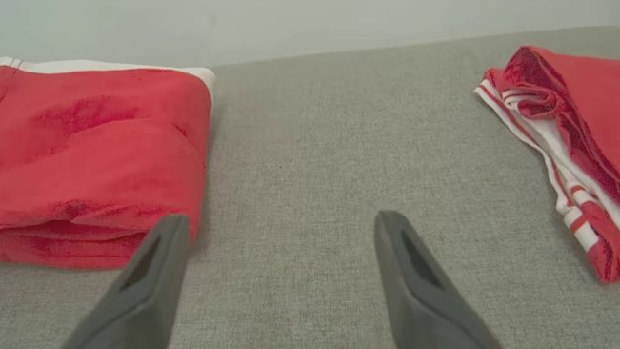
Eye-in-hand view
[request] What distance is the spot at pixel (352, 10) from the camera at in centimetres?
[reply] 59.4
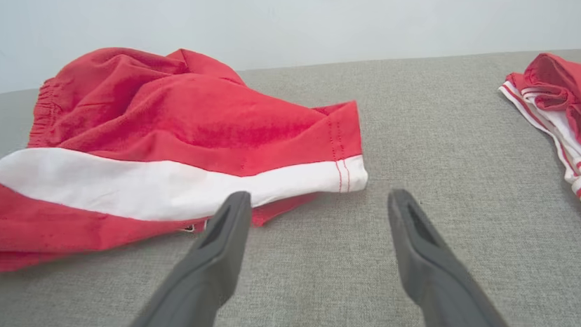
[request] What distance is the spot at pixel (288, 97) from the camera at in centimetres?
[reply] 35.7
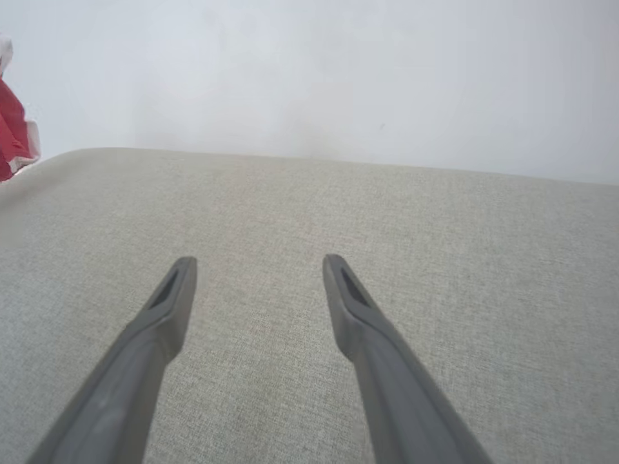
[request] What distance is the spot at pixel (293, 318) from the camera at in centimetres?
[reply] 20.6
